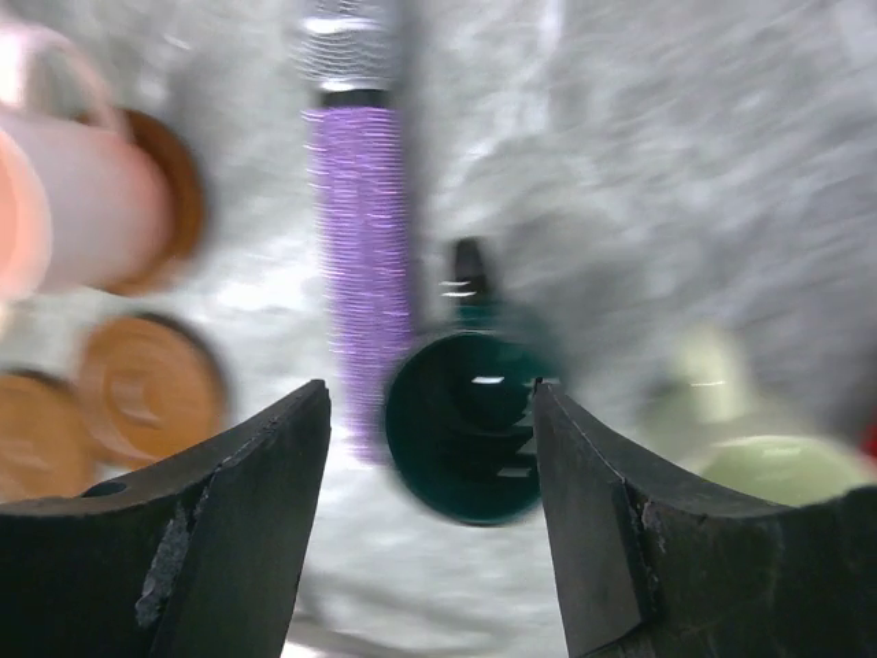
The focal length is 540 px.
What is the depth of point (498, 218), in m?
0.28
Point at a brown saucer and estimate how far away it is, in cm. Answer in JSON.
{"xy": [151, 384], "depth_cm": 34.0}
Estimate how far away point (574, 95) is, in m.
0.26
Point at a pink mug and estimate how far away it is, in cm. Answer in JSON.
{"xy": [87, 211], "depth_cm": 24.7}
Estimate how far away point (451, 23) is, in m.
0.27
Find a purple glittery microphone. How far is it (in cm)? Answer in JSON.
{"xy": [351, 37], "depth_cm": 23.2}
